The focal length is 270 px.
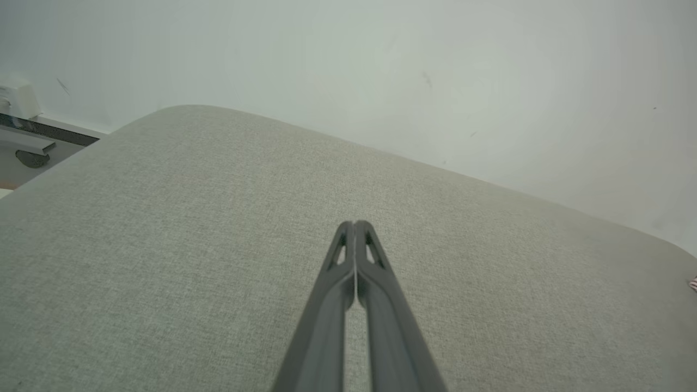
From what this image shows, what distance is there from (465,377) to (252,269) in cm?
16.9

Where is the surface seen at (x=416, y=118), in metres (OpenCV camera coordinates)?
(0.167, -0.222, 0.653)

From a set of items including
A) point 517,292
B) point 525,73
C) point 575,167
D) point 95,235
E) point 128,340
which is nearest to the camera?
point 128,340

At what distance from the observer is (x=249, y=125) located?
386mm

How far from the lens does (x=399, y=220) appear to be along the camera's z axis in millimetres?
280

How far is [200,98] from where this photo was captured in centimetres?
66.2

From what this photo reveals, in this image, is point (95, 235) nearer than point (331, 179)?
Yes

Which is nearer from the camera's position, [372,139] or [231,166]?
[231,166]

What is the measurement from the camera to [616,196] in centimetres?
73.7

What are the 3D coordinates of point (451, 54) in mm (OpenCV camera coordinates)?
(222, -332, 563)

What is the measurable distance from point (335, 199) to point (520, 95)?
0.58 meters

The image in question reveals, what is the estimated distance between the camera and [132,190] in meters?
0.24

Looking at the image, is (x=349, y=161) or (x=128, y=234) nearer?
(x=128, y=234)

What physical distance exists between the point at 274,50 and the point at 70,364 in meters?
0.63

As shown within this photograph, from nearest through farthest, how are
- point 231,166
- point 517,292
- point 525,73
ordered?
point 517,292
point 231,166
point 525,73

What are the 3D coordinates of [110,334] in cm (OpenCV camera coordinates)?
(-13.9, 7.3, 15.0)

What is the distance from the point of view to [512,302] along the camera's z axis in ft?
0.77

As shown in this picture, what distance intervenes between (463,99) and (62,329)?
719 millimetres

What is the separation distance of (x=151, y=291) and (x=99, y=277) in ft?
0.12

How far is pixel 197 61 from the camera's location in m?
0.61

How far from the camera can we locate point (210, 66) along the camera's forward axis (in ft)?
2.02

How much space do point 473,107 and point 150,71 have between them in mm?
785

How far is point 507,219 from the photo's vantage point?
0.34 meters
